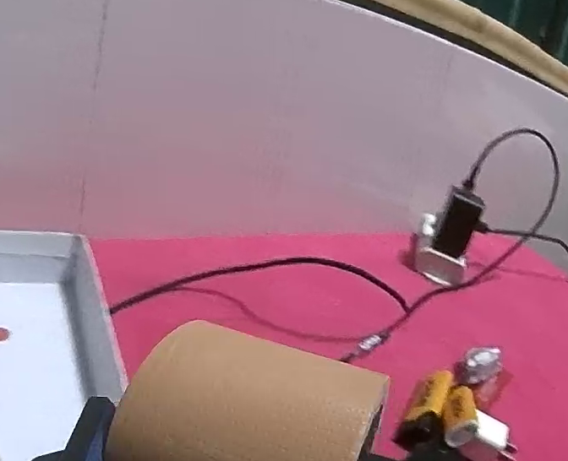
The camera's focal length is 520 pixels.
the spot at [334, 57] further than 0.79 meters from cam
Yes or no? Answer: No.
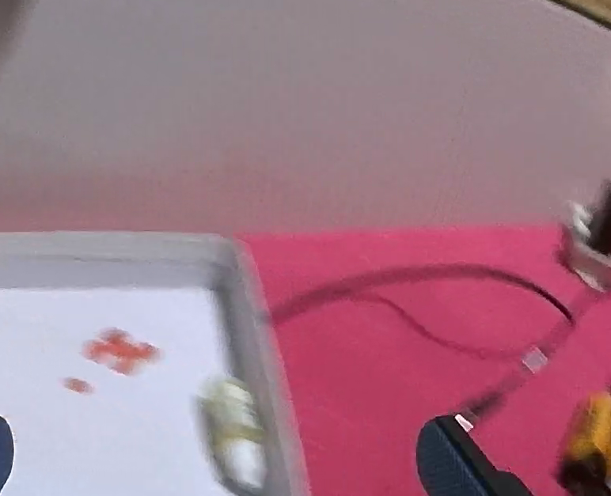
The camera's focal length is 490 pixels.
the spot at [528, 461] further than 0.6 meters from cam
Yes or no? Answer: No.
